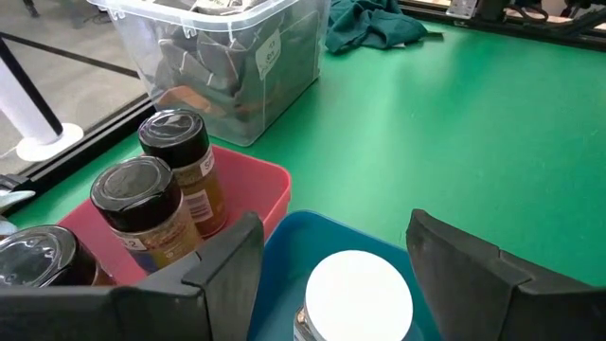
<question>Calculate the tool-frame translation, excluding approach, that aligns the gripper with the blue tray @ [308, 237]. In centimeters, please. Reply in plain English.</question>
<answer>The in-plane displacement from the gripper axis to the blue tray @ [308, 237] amounts to 0.9 centimeters left and 6.3 centimeters down.</answer>
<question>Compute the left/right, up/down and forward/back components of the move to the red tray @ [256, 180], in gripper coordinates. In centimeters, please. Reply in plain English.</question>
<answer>The hand-frame displacement from the fingertips to the red tray @ [256, 180] is 5.2 centimeters left, 3.8 centimeters down and 14.2 centimeters forward.</answer>
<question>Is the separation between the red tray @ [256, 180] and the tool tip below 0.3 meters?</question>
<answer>Yes</answer>
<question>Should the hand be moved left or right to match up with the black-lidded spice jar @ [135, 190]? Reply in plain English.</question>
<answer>The side of the gripper that the black-lidded spice jar @ [135, 190] is on is the left.</answer>
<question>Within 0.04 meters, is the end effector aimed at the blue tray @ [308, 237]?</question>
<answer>No</answer>
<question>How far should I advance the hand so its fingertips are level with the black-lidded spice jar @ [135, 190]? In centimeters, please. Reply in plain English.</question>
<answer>Along where the gripper points, the separation between its tips and the black-lidded spice jar @ [135, 190] is 6.0 centimeters.</answer>
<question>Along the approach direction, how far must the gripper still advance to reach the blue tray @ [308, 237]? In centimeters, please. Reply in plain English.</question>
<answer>The forward offset of the blue tray @ [308, 237] from the gripper's fingertips along the tool axis is 9.4 centimeters.</answer>
